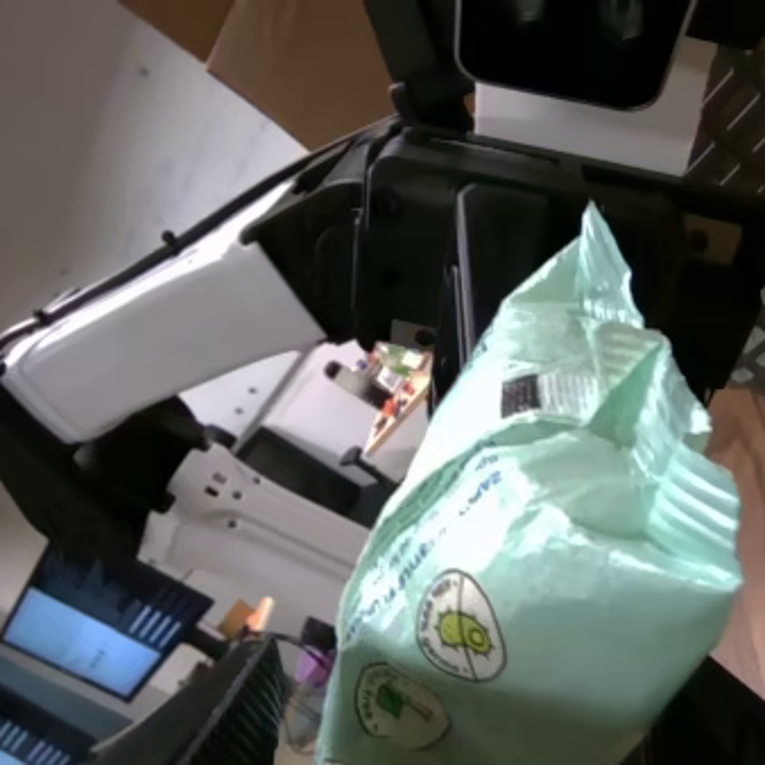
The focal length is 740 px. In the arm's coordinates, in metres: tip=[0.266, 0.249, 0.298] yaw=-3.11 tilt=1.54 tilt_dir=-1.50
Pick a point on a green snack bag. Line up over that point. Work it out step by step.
Green snack bag: at (546, 585)
Going straight down, the gripper lands: right of the picture
Offset right in the picture ≈ 0.026 m (measured parallel to the ground, though from here the point appears left of the landing spot)
Offset up in the picture ≈ -0.014 m
Picture right, in the arm's axes = (cos(yaw), sin(yaw)) = (cos(-3.11), sin(-3.11)) = (-1.000, -0.032)
Picture up, in the arm's axes = (-sin(yaw), cos(yaw)) = (0.032, -1.000)
Move = offset right * picture right + offset up * picture up = 0.026 * (-1.000, -0.032) + (-0.014) * (0.032, -1.000) = (-0.026, 0.013) m
Target = tip + move = (0.266, 0.249) + (-0.026, 0.013) = (0.240, 0.262) m
Distance to move = sqrt((-0.026)^2 + 0.013^2) = 0.029 m
Lined up to begin with (within 0.02 m)? 0.029 >= 0.02, so no
